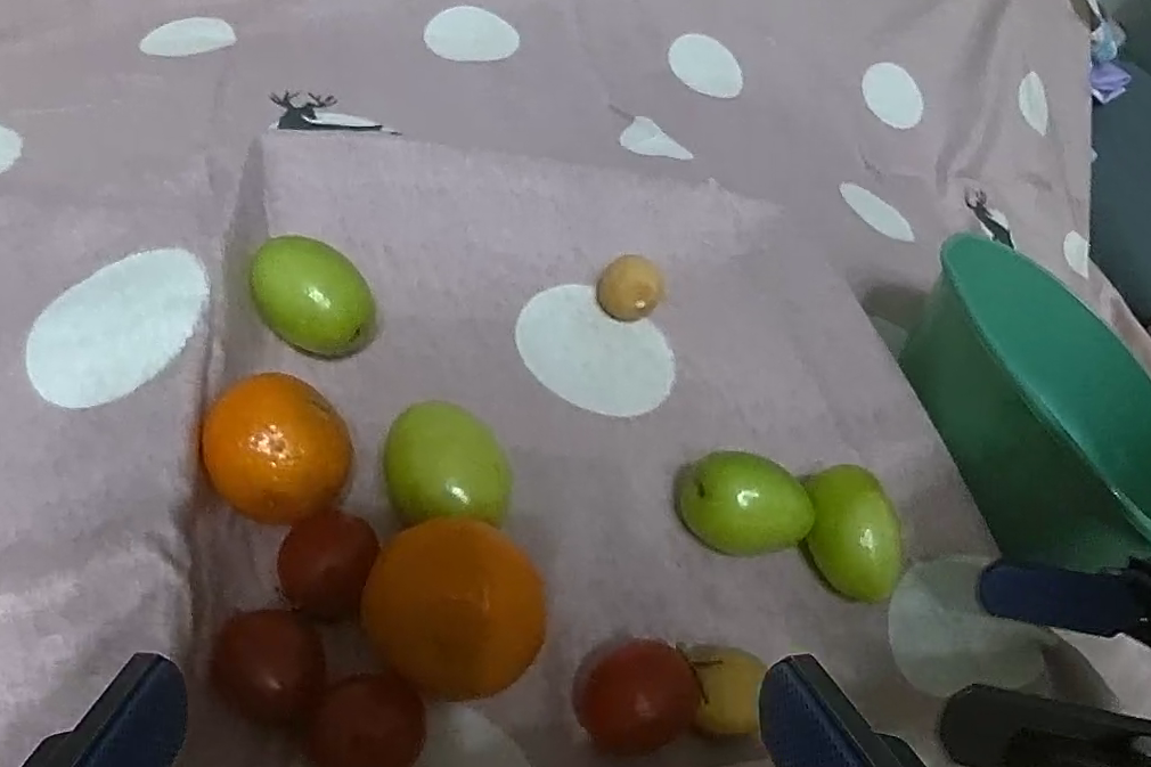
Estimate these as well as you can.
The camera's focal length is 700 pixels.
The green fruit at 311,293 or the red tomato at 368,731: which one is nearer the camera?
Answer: The red tomato.
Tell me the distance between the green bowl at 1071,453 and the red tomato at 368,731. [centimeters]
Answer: Around 25.4cm.
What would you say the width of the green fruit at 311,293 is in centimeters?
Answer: Around 3.6cm.
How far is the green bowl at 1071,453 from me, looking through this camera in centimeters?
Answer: Around 18.8cm.
